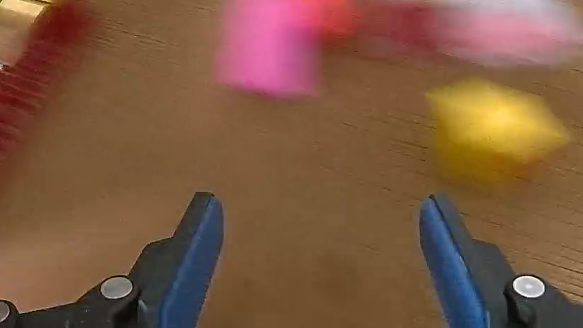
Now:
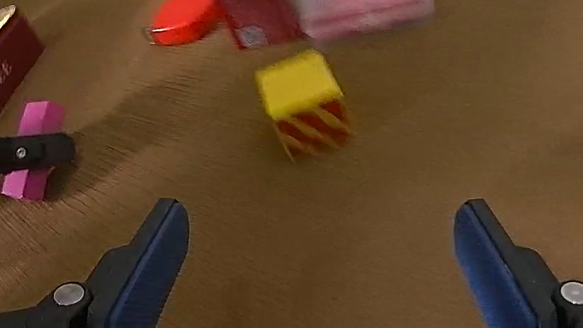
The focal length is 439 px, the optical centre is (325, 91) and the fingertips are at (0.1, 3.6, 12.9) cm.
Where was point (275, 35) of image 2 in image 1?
[417, 51]
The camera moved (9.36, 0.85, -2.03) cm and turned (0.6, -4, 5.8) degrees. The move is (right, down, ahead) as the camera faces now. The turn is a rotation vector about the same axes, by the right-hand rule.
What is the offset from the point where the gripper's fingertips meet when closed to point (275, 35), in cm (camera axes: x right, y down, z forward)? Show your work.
In image 1: (417, 51)
Lens distortion: small
Without the rotation = (417, 51) rotated by (-0.6, 4, -5.8) degrees = (445, 44)
Parallax in x = 445 - 275 = 170 px
Pixels from centre = 445 - 325 = 120 px
Depth = (focal length * move right - pixels from centre * move ahead) / parallax = (439 * 9.36 - 120 * (-2.03)) / 170 = (4109.04 - (-243.6)) / 170 = 4352.64 / 170 = 25.6 cm
Right of the camera = (x - centre x) * depth / focal length = (275 - 325) * 25.6 / 439 = -2.9 cm
Down from the camera = (y - centre y) * depth / focal length = (35 - 91) * 25.6 / 439 = -3.3 cm
Offset = (right, down, depth) - fingertips = (-2.9, -3.3, 25.6) - (0.1, 3.6, 12.9) = (-3.0, -6.9, 12.7) cm
Between the fingers? no
